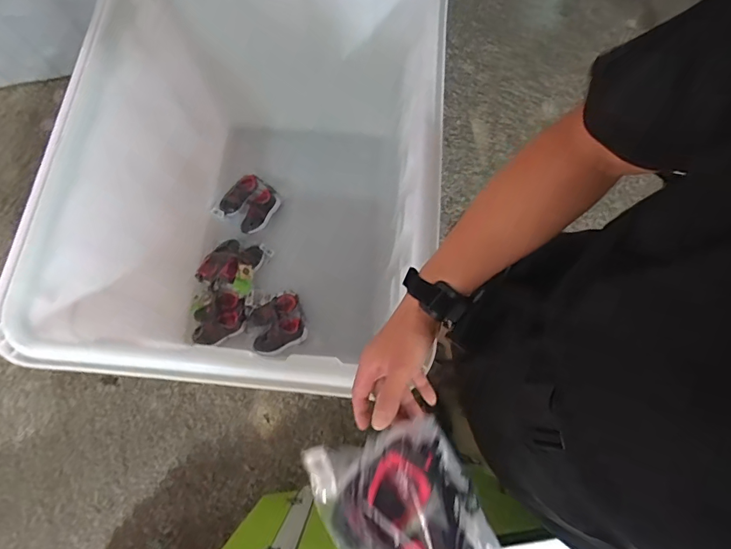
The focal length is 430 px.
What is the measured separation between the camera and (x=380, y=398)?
17.73 inches

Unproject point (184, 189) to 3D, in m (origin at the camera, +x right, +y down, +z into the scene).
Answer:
(-0.529, -0.247, 1.225)

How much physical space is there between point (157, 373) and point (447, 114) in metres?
1.375

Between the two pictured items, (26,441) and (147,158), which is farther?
(26,441)

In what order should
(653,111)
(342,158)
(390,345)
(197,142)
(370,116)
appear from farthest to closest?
(342,158) → (370,116) → (197,142) → (390,345) → (653,111)

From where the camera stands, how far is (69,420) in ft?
4.265

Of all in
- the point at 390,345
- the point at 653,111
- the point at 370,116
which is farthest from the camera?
the point at 370,116

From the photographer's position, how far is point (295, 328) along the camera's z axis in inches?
51.40

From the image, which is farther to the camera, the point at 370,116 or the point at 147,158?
the point at 370,116

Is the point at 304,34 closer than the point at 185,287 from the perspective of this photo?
Yes

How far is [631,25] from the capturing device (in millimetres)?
1903

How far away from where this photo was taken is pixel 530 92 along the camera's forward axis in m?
1.721

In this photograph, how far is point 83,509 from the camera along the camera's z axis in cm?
124.8

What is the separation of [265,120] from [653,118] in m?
1.334

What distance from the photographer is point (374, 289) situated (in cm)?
144.0

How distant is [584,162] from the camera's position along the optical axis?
383 millimetres

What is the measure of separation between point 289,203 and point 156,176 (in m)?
0.435

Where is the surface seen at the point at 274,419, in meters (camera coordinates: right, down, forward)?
(-0.278, 0.436, 1.324)

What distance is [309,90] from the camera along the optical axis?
52.19 inches

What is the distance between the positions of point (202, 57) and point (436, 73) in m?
0.767

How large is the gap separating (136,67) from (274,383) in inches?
32.00

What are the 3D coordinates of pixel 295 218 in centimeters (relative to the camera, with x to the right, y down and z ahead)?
(-23.5, -18.9, 142.9)

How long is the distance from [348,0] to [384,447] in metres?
1.006
